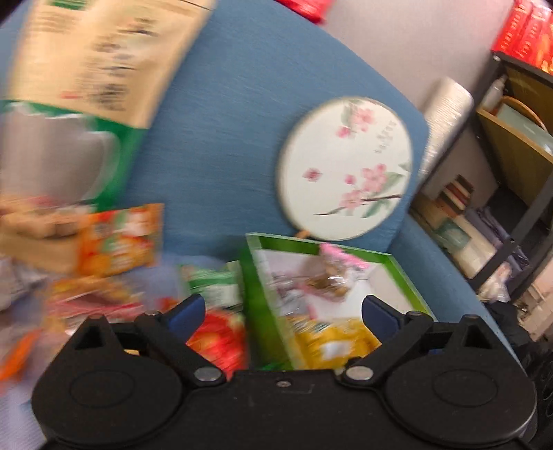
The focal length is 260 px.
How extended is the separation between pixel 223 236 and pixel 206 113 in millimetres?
148

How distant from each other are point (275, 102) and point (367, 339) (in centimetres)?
29.0

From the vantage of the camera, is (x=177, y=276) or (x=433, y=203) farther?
(x=433, y=203)

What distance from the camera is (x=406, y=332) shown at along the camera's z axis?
0.08m

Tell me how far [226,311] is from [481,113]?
665mm

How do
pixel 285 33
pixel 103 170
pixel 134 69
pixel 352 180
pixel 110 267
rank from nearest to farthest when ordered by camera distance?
1. pixel 134 69
2. pixel 103 170
3. pixel 110 267
4. pixel 285 33
5. pixel 352 180

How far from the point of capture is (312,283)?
0.32 m

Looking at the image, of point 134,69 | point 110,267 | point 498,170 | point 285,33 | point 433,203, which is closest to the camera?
point 134,69

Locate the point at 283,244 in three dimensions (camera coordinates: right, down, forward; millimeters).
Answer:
(0, 8, 315)

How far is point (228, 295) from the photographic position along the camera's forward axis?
0.25m

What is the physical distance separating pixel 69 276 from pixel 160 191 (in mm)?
133

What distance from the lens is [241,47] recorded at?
218 mm

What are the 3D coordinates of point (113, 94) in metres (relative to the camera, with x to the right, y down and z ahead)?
(-0.138, -0.116, 0.150)

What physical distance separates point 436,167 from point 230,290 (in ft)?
1.69

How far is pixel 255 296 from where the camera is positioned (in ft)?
0.83

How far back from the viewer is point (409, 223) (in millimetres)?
456

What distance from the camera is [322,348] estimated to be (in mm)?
232

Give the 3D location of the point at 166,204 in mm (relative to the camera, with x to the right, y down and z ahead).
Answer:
(-130, -36, 261)

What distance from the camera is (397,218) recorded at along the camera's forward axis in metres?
0.43

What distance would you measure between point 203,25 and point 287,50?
0.10 metres

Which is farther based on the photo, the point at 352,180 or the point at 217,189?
the point at 352,180

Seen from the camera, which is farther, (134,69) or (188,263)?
(188,263)

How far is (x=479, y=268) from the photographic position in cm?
55.8
